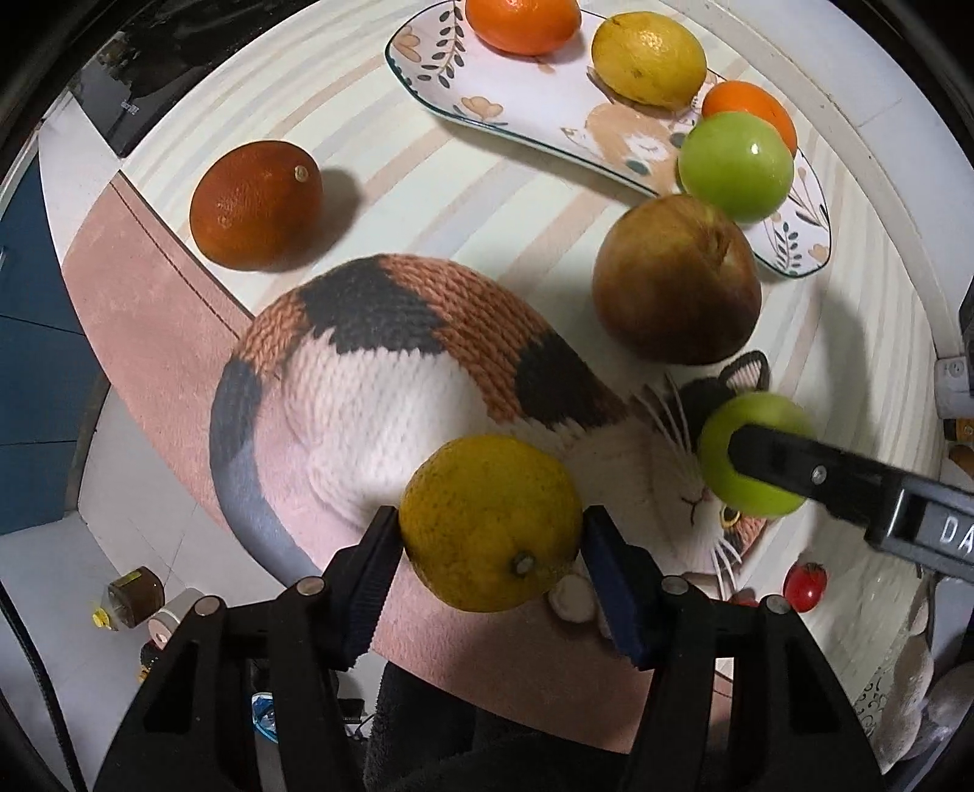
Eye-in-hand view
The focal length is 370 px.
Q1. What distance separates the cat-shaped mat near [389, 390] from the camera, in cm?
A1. Maybe 14.1 centimeters.

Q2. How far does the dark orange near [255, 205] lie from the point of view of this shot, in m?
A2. Estimated at 0.093 meters.

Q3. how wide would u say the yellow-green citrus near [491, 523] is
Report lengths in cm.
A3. Around 5.2 centimeters, I'd say.

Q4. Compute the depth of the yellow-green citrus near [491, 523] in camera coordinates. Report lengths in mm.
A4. Its depth is about 91 millimeters.

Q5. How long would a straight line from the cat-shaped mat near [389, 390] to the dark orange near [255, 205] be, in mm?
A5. I get 88 millimeters.

